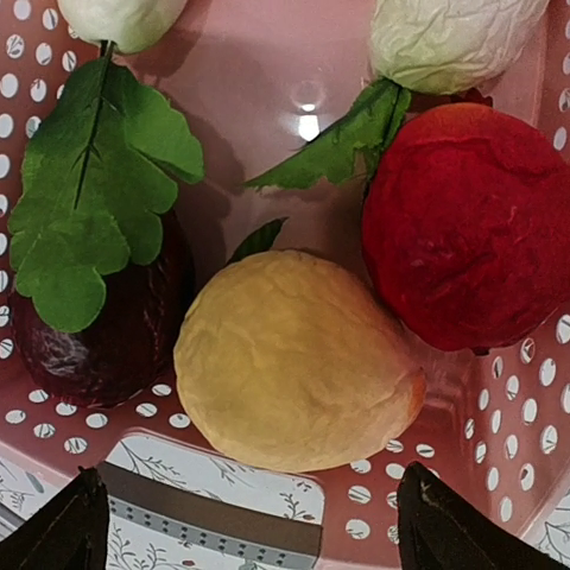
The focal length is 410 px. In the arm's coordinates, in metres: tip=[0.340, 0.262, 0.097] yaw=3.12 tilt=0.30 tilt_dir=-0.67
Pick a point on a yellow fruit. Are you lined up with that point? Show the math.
Yellow fruit: at (301, 380)
Going straight down, the gripper lands at: (263, 457)
Gap right in the image ≈ 0.009 m
Gap up in the image ≈ 0.025 m
Image right, in the arm's axes = (cos(yaw), sin(yaw)) = (cos(3.12), sin(3.12)) = (-1.000, 0.022)
Image up, in the arm's axes = (-sin(yaw), cos(yaw)) = (-0.022, -1.000)
Move = gap right · image right + gap up · image up = 0.009 · (-1.000, 0.022) + 0.025 · (-0.022, -1.000) = (-0.010, -0.025) m
New position = tip + move = (0.340, 0.262) + (-0.010, -0.025) = (0.330, 0.237) m
Length of the move = √((-0.010)² + (-0.025)²) = 0.027 m
Lined up (within 0.02 m)? 0.027 ≥ 0.02, so no
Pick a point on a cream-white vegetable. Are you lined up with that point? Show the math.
Cream-white vegetable: at (436, 46)
Going straight down, the gripper lands at: (263, 457)
Gap right in the image ≈ 0.047 m
Gap up in the image ≈ 0.115 m
Image right, in the arm's axes = (cos(yaw), sin(yaw)) = (cos(3.12), sin(3.12)) = (-1.000, 0.022)
Image up, in the arm's axes = (-sin(yaw), cos(yaw)) = (-0.022, -1.000)
Move = gap right · image right + gap up · image up = 0.047 · (-1.000, 0.022) + 0.115 · (-0.022, -1.000) = (-0.050, -0.114) m
New position = tip + move = (0.340, 0.262) + (-0.050, -0.114) = (0.290, 0.148) m
Length of the move = √((-0.050)² + (-0.114)²) = 0.124 m
Lined up (within 0.02 m)? 0.124 ≥ 0.02, so no
